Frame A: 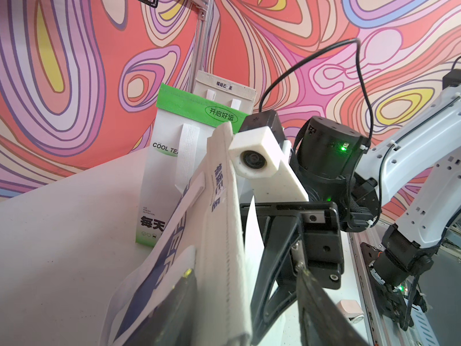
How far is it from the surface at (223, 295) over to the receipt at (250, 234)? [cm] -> 5.7
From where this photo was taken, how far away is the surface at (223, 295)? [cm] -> 7.9
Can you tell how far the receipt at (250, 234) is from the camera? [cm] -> 13.3
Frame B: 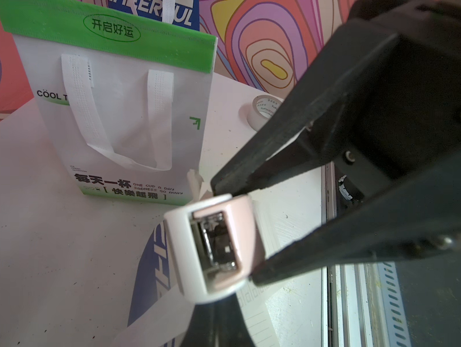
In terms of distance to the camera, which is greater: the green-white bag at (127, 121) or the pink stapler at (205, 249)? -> green-white bag
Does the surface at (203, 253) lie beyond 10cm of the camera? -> Nope
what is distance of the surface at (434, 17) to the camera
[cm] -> 7.4
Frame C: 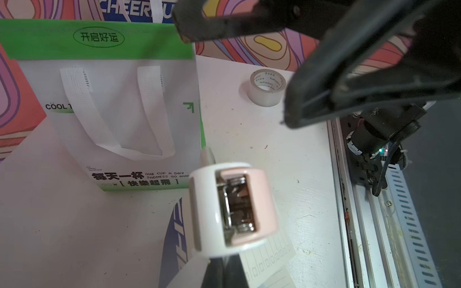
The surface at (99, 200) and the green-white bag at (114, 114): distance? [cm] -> 20.7
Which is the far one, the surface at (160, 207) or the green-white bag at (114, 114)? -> surface at (160, 207)
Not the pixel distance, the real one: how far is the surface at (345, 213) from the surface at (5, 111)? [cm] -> 74.8
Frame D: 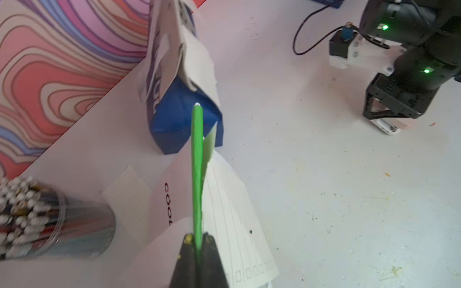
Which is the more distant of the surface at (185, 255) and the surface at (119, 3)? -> surface at (119, 3)
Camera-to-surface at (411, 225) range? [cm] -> 41.0
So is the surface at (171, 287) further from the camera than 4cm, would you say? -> Yep
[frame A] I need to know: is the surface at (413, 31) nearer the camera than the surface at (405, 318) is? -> Nope
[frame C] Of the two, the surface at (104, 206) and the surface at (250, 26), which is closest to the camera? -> surface at (250, 26)
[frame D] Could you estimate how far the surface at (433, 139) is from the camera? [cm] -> 45.7
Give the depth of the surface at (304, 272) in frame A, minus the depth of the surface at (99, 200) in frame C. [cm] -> -26.3
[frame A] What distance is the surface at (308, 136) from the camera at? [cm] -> 22.9
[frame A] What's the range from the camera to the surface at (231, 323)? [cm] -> 6.9
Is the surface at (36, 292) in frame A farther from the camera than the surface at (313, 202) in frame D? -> Nope
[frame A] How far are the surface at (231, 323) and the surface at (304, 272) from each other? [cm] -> 3.9
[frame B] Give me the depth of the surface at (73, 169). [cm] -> 27.7
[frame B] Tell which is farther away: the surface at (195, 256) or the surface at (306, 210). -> surface at (306, 210)
